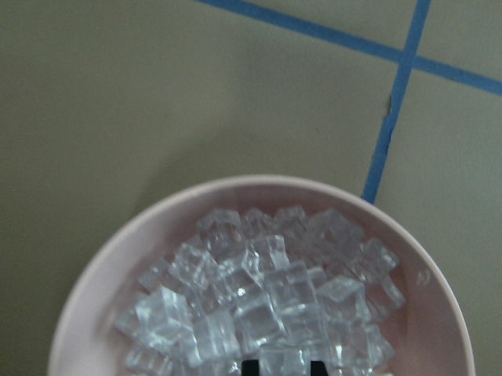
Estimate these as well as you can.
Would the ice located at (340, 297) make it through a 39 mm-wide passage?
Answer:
Yes.
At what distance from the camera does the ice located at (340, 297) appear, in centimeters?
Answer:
20.9 cm.
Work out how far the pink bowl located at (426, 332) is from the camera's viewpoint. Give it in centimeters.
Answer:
19.4 cm.
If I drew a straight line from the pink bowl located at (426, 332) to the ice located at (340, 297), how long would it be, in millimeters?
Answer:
47 mm.
